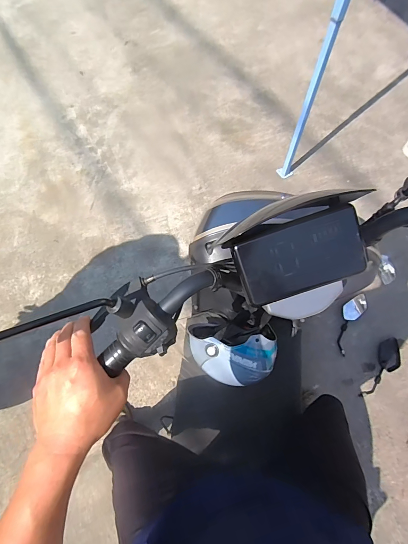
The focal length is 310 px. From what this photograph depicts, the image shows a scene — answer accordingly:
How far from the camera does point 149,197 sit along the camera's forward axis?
145.6 centimetres

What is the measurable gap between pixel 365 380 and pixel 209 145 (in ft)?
4.078

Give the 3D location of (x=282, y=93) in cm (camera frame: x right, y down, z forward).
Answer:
(42.1, -95.4, 165.2)

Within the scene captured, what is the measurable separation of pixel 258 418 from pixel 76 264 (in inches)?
37.46

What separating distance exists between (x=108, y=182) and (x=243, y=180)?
2.113 feet

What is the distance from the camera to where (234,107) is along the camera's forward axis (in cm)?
161.3

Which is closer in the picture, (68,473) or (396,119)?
(68,473)

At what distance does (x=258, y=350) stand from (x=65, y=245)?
3.286ft

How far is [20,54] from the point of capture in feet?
5.634

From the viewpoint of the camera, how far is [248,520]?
1.384 ft

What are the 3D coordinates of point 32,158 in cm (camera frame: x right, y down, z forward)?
(-83.0, -55.2, 150.0)

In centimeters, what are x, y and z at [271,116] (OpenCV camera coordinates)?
(34.2, -78.6, 156.1)

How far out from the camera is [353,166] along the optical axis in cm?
151.2

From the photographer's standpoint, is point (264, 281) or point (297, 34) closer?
point (264, 281)

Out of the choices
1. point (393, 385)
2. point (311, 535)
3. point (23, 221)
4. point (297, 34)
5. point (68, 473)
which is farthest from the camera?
point (297, 34)

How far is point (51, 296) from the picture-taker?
1.289 meters

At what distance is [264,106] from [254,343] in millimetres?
1297

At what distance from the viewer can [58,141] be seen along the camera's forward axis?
1532mm

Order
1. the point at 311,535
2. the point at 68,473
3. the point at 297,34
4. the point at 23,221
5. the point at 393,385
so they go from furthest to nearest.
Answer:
the point at 297,34 → the point at 23,221 → the point at 393,385 → the point at 311,535 → the point at 68,473

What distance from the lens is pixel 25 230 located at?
1381mm

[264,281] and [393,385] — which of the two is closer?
[264,281]

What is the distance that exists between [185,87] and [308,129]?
2.176 feet

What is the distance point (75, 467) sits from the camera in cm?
30.6
